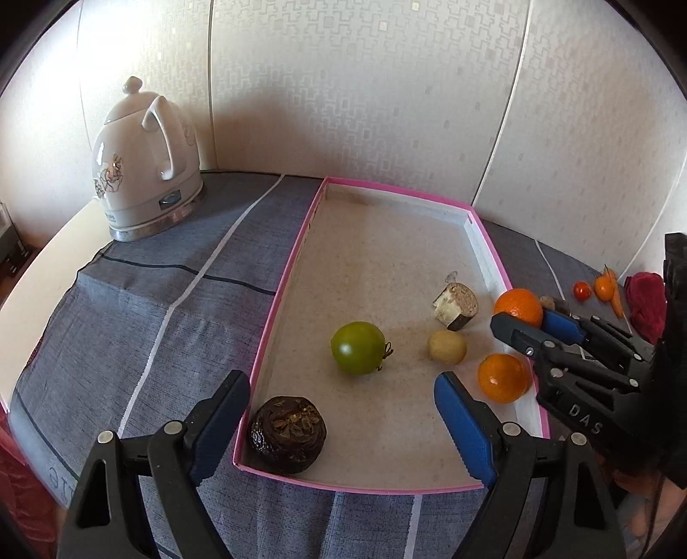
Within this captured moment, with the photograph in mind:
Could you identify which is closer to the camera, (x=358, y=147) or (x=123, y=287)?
(x=123, y=287)

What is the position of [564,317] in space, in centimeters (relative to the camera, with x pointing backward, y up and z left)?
(-13.7, -1.3, -16.0)

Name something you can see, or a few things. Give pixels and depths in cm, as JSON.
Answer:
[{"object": "green tomato", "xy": [358, 348], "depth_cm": 15.1}, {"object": "small pale round fruit", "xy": [446, 348], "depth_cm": 16.2}, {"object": "pink-rimmed tray", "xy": [315, 287], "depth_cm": 21.4}, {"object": "dark brown wrinkled fruit", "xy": [287, 434], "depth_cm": 11.4}, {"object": "cut brown chunk", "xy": [456, 306], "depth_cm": 18.5}, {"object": "white kettle", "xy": [141, 167], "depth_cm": 19.3}]

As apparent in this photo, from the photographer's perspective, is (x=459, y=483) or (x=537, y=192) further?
(x=537, y=192)

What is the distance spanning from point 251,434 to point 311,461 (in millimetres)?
34

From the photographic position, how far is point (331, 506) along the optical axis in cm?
11.3

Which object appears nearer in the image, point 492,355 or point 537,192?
point 492,355

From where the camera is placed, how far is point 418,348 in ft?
0.611

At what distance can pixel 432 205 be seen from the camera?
0.297 m

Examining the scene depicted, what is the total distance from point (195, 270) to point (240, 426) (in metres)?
0.157

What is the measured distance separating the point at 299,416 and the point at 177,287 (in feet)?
0.507

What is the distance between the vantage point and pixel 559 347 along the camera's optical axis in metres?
0.105

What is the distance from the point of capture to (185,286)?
0.645ft

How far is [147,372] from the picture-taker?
0.486ft

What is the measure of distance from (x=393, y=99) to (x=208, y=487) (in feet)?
1.301

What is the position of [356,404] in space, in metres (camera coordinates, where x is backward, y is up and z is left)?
(-0.155, -0.066, -0.009)

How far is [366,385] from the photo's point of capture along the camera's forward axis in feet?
0.538

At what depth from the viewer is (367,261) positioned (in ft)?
0.791
